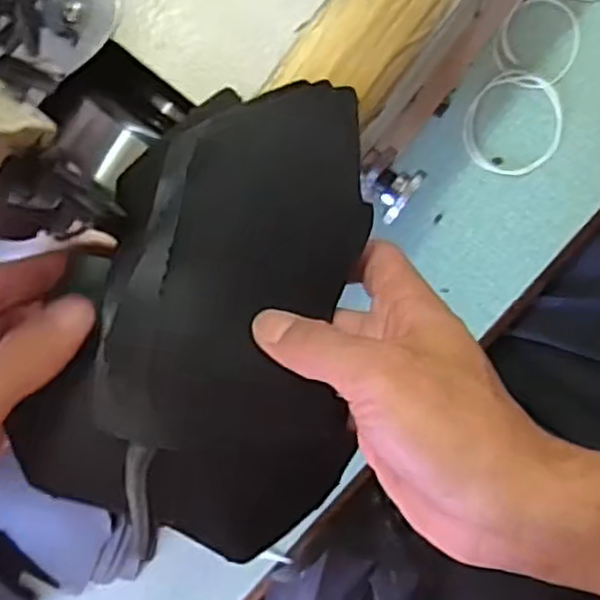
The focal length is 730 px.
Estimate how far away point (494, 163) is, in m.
0.432
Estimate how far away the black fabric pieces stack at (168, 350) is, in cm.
29.3
